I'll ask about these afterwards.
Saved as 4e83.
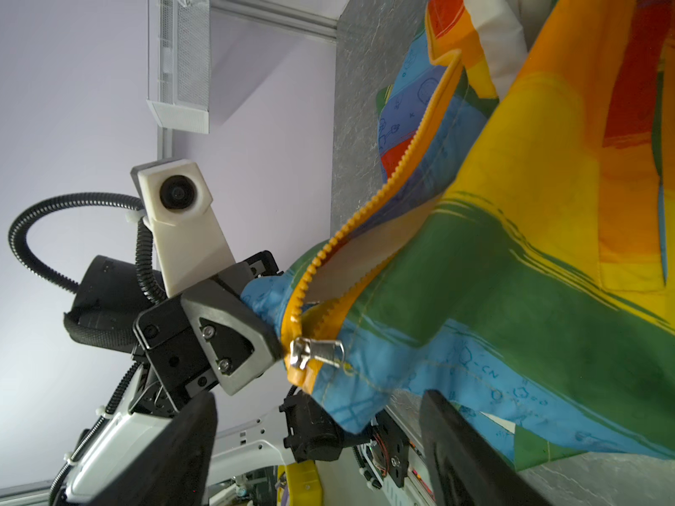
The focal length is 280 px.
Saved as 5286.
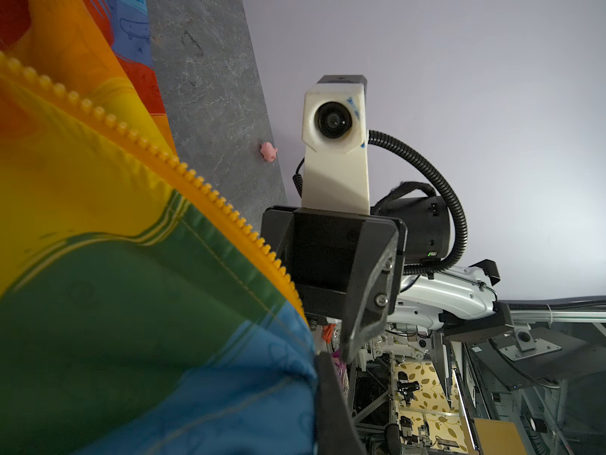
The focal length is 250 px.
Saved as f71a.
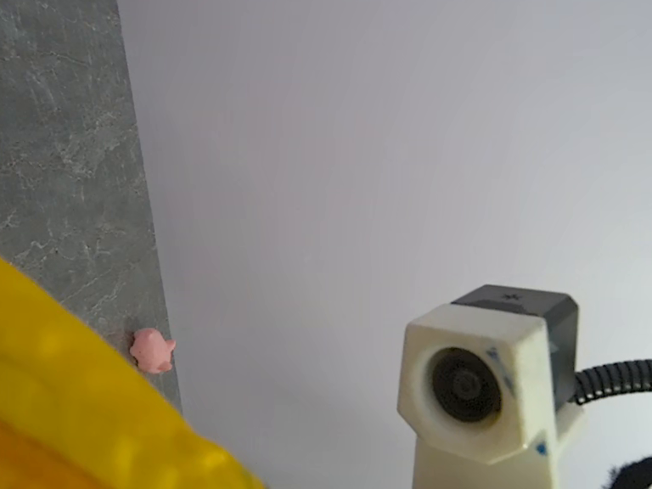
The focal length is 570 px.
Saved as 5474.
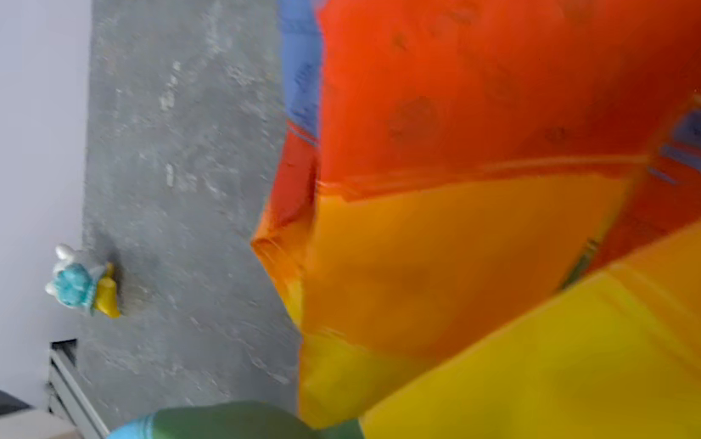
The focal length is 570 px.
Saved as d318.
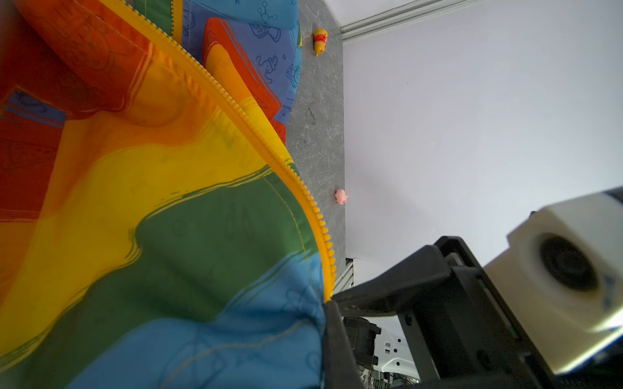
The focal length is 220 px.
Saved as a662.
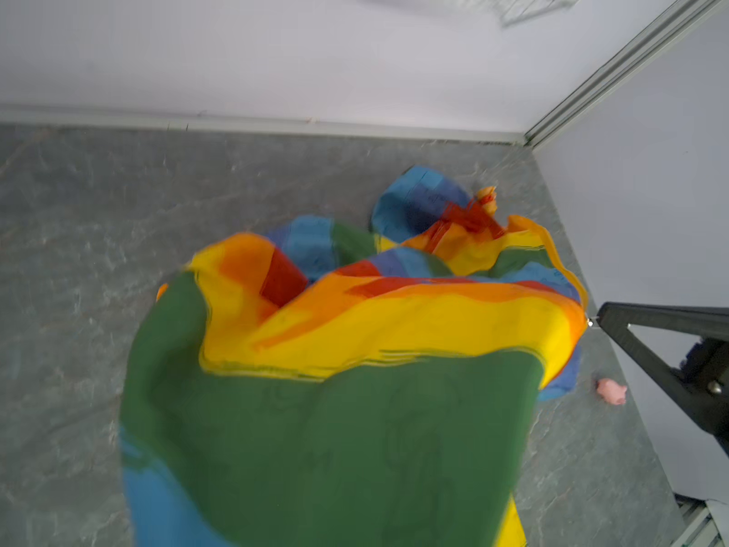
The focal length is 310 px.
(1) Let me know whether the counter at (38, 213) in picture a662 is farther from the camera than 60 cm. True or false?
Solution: False
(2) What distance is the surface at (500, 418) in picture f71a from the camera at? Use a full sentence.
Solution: The distance between the lens and the surface at (500, 418) in picture f71a is 11.5 cm.
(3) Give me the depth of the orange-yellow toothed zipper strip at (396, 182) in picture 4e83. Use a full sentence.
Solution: Measured from the camera, the orange-yellow toothed zipper strip at (396, 182) in picture 4e83 is 13.1 cm away.
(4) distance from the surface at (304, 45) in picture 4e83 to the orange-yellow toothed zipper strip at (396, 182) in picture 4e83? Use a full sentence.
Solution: The distance separating the surface at (304, 45) in picture 4e83 and the orange-yellow toothed zipper strip at (396, 182) in picture 4e83 is roughly 73.3 cm.
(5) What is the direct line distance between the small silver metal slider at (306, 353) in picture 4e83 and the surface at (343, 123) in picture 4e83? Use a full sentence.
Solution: The estimated distance from the surface at (343, 123) in picture 4e83 to the small silver metal slider at (306, 353) in picture 4e83 is 59.3 cm.
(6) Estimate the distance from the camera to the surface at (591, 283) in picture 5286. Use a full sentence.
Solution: The surface at (591, 283) in picture 5286 is at a depth of 63.5 cm.
